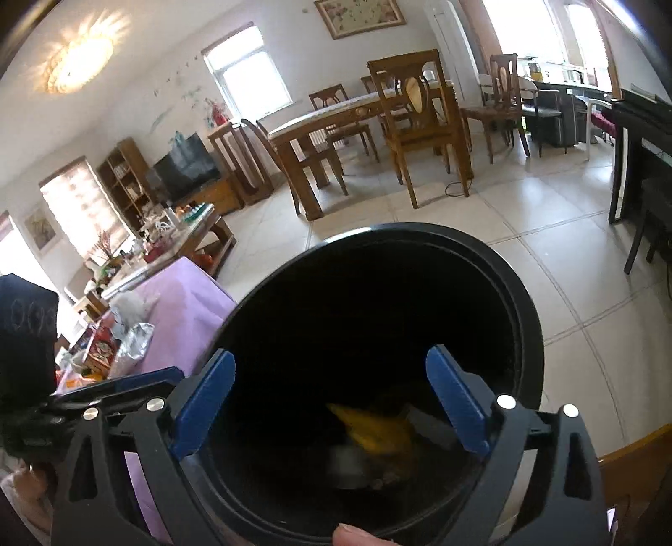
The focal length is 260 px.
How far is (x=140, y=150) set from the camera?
2834 millimetres

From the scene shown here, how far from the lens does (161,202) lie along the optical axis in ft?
10.627

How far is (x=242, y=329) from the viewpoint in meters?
0.248

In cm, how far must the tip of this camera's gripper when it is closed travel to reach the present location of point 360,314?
14.8

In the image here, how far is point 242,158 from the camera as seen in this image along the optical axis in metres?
2.876

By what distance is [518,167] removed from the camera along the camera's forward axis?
148.6cm

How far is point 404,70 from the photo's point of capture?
0.980m

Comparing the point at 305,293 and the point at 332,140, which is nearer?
the point at 305,293

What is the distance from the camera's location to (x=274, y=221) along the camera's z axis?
227.0 centimetres

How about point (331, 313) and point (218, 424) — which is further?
point (331, 313)

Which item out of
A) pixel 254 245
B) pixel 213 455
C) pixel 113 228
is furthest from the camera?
pixel 113 228

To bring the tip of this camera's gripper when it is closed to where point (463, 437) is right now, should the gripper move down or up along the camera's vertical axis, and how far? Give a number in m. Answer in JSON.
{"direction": "down", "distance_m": 0.018}

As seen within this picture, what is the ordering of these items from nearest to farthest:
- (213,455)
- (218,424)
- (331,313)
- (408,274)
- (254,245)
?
1. (213,455)
2. (218,424)
3. (408,274)
4. (331,313)
5. (254,245)

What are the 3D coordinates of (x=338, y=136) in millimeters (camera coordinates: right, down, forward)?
(74, -1460, 2332)

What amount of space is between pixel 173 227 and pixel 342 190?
1481 millimetres

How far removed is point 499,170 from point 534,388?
207.4 cm

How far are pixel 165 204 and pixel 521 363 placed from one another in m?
4.277

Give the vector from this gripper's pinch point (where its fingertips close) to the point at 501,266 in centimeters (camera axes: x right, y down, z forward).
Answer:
(11.8, -4.7, 2.4)

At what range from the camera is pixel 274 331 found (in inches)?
10.49

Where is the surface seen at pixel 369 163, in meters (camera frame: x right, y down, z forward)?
(0.408, -1.238, 2.504)

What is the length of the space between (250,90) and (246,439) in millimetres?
3571

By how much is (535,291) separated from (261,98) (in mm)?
3400

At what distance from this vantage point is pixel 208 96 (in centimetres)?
245.1

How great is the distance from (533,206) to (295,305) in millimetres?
1576

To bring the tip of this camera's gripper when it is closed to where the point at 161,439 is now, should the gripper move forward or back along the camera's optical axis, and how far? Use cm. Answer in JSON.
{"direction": "back", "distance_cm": 8.0}

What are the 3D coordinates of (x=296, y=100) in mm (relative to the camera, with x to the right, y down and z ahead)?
(-413, -2187, 2558)

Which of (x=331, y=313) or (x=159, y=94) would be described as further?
(x=159, y=94)
